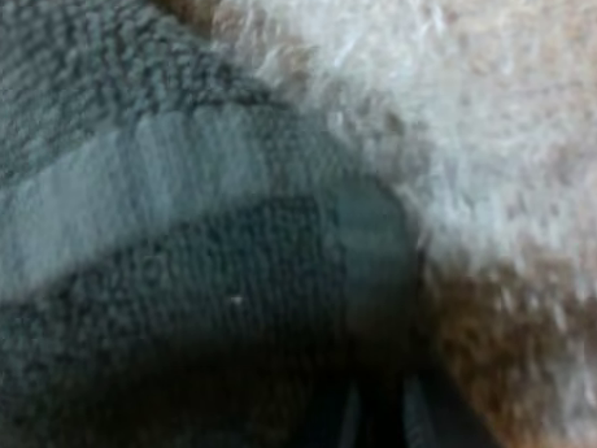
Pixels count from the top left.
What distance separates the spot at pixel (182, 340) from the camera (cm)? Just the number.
13.2

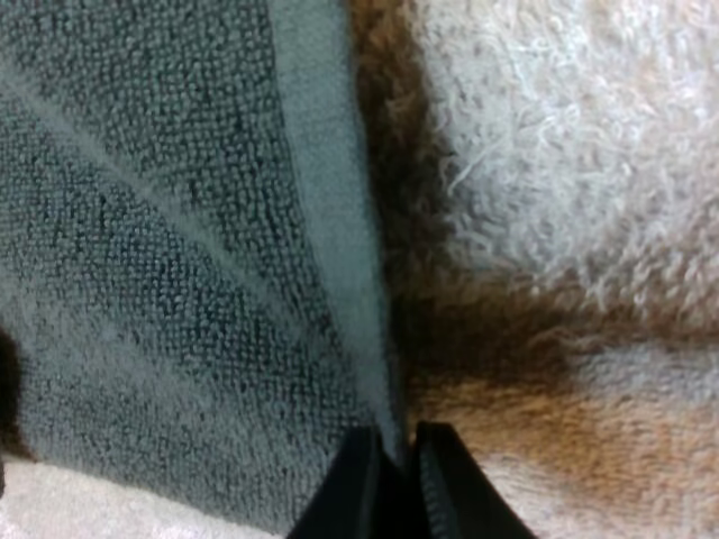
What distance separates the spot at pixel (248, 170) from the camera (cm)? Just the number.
12.7

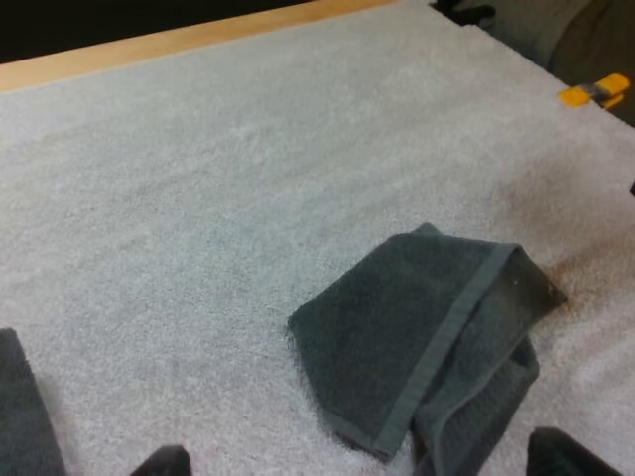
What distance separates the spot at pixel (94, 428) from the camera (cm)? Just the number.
31.3

